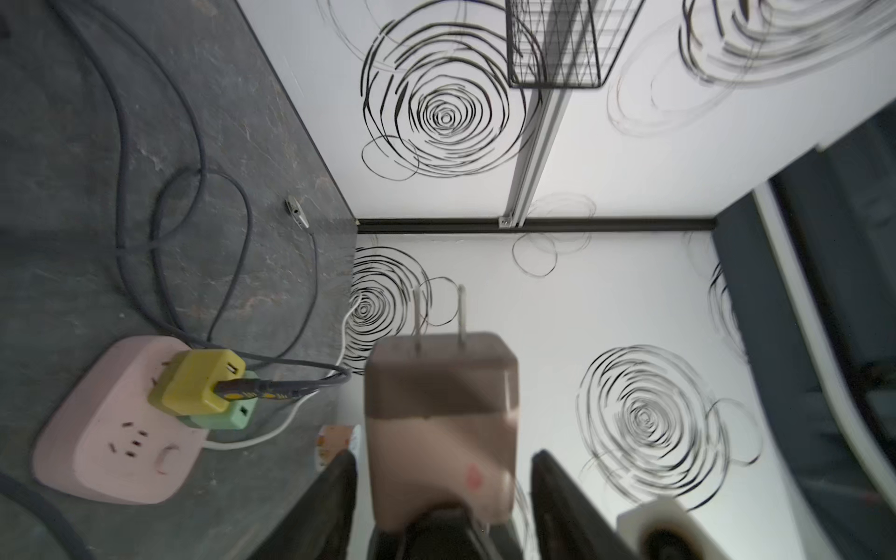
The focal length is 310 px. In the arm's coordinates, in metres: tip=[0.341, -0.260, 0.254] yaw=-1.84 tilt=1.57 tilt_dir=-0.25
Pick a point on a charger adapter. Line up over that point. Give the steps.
Charger adapter: at (442, 388)
Where the gripper would land: left of the picture
Gap right in the picture ≈ -0.031 m (as if seen from straight overhead; perspective puts the point's pixel right of the landing spot)
Gap up in the picture ≈ -0.004 m
Picture right, in the arm's axes = (cos(yaw), sin(yaw)) = (cos(-1.84), sin(-1.84)) = (-0.266, -0.964)
Picture up, in the arm's axes = (-sin(yaw), cos(yaw)) = (0.964, -0.266)
Move = gap right × picture right + gap up × picture up = -0.031 × (-0.266, -0.964) + (-0.004) × (0.964, -0.266) = (0.004, 0.031) m
Goal = tip + move = (0.341, -0.260) + (0.004, 0.031) = (0.345, -0.229) m
Distance to move = √(0.004² + 0.031²) = 0.031 m
Lined up before moving (within 0.02 m)? 0.031 ≥ 0.02, so no
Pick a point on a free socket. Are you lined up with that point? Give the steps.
Free socket: at (131, 437)
Where the gripper would land: left of the picture
Gap right in the picture ≈ 0.086 m
Gap up in the picture ≈ 0.084 m
Picture right, in the arm's axes = (cos(yaw), sin(yaw)) = (cos(-1.84), sin(-1.84)) = (-0.266, -0.964)
Picture up, in the arm's axes = (-sin(yaw), cos(yaw)) = (0.964, -0.266)
Move = gap right × picture right + gap up × picture up = 0.086 × (-0.266, -0.964) + 0.084 × (0.964, -0.266) = (0.058, -0.105) m
Goal = tip + move = (0.341, -0.260) + (0.058, -0.105) = (0.399, -0.365) m
Distance to move = √(0.058² + (-0.105)²) = 0.120 m
Lined up (within 0.02 m)? 0.120 ≥ 0.02, so no
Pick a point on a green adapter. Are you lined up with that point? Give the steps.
Green adapter: at (227, 416)
Where the gripper would land: left of the picture
Gap right in the picture ≈ 0.100 m
Gap up in the picture ≈ 0.112 m
Picture right, in the arm's axes = (cos(yaw), sin(yaw)) = (cos(-1.84), sin(-1.84)) = (-0.266, -0.964)
Picture up, in the arm's axes = (-sin(yaw), cos(yaw)) = (0.964, -0.266)
Move = gap right × picture right + gap up × picture up = 0.100 × (-0.266, -0.964) + 0.112 × (0.964, -0.266) = (0.081, -0.126) m
Goal = tip + move = (0.341, -0.260) + (0.081, -0.126) = (0.422, -0.386) m
Distance to move = √(0.081² + (-0.126)²) = 0.150 m
Lined up (within 0.02 m)? 0.150 ≥ 0.02, so no
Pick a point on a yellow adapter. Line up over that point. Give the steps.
Yellow adapter: at (199, 383)
Where the gripper would land: left of the picture
Gap right in the picture ≈ 0.065 m
Gap up in the picture ≈ 0.107 m
Picture right, in the arm's axes = (cos(yaw), sin(yaw)) = (cos(-1.84), sin(-1.84)) = (-0.266, -0.964)
Picture up, in the arm's axes = (-sin(yaw), cos(yaw)) = (0.964, -0.266)
Move = gap right × picture right + gap up × picture up = 0.065 × (-0.266, -0.964) + 0.107 × (0.964, -0.266) = (0.086, -0.091) m
Goal = tip + move = (0.341, -0.260) + (0.086, -0.091) = (0.427, -0.351) m
Distance to move = √(0.086² + (-0.091)²) = 0.125 m
Lined up before moving (within 0.02 m)? 0.125 ≥ 0.02, so no
